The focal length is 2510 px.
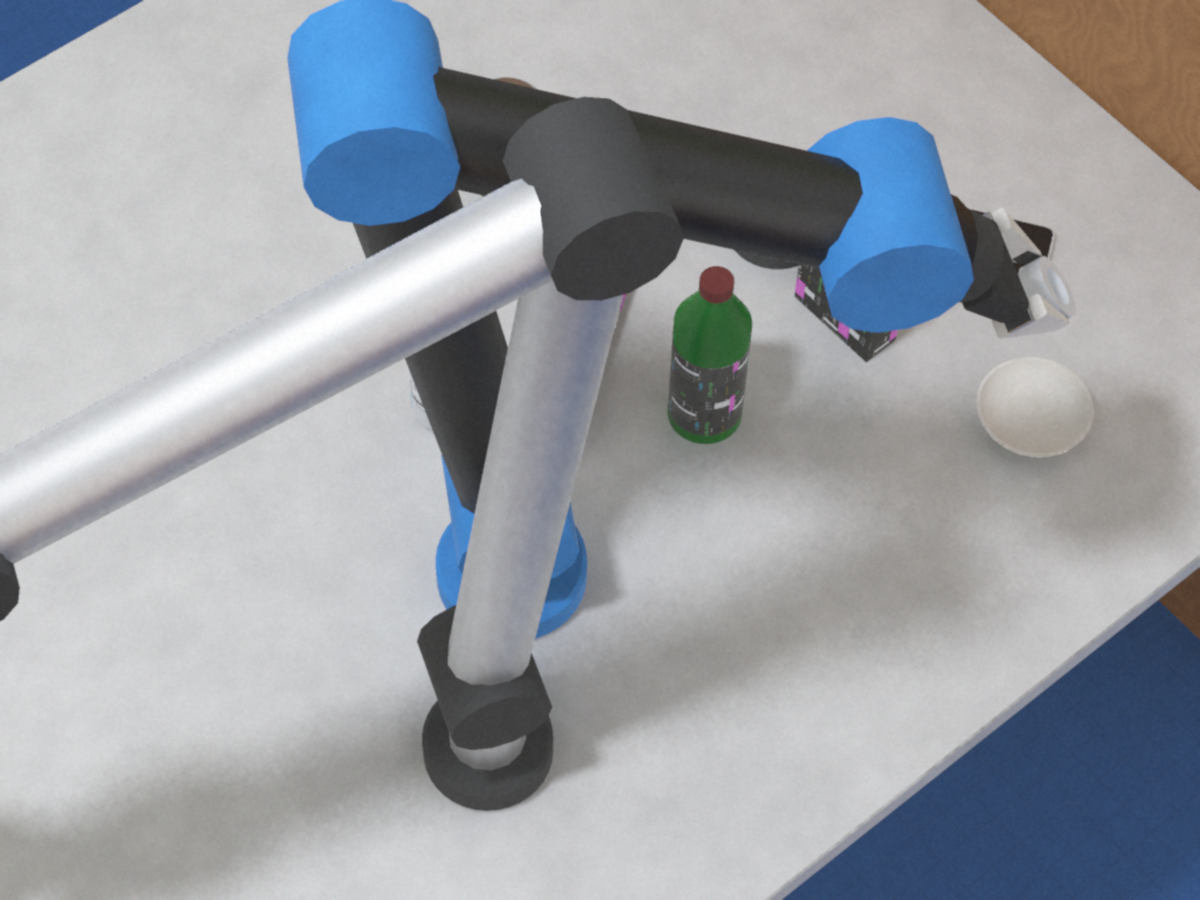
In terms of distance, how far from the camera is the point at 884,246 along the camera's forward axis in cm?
167.2

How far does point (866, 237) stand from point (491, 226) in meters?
0.303

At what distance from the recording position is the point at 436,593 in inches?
87.26

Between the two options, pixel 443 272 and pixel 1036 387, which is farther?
pixel 1036 387

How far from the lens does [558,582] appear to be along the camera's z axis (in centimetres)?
218.4

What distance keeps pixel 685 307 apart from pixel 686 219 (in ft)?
1.644

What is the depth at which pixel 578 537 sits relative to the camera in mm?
2208

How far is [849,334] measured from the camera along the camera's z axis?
2.344 m

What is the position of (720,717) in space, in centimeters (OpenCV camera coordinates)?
(10.3, 22.9, 215.7)

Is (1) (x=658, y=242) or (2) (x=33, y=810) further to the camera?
(2) (x=33, y=810)

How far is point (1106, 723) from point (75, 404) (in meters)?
1.263

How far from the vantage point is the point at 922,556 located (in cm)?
224.3

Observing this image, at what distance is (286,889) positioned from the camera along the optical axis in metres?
2.070

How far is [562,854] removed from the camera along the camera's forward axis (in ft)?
6.855

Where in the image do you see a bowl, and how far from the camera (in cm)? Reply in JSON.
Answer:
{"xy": [1035, 407], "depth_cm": 232.3}

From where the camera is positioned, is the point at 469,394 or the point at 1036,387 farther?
the point at 1036,387

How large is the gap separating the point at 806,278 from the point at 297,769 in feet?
2.165

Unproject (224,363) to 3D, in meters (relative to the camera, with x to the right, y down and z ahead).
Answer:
(-0.227, -0.052, 1.518)
